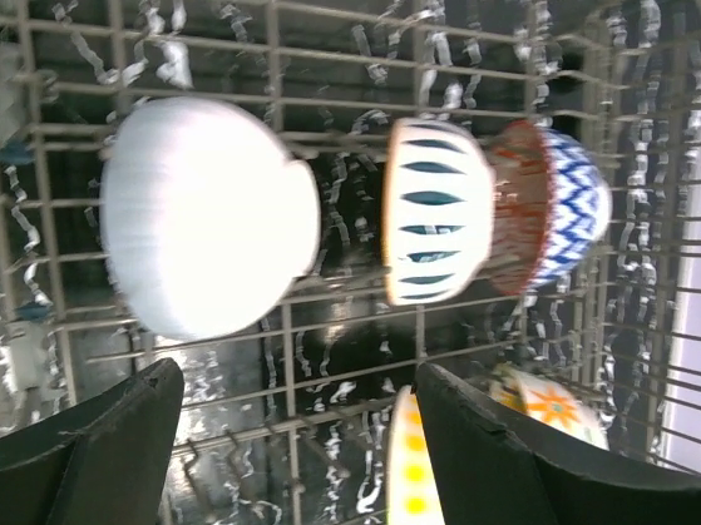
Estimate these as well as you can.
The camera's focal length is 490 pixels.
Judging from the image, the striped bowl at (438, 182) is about 0.10 metres long.
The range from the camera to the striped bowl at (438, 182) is 0.24 metres.
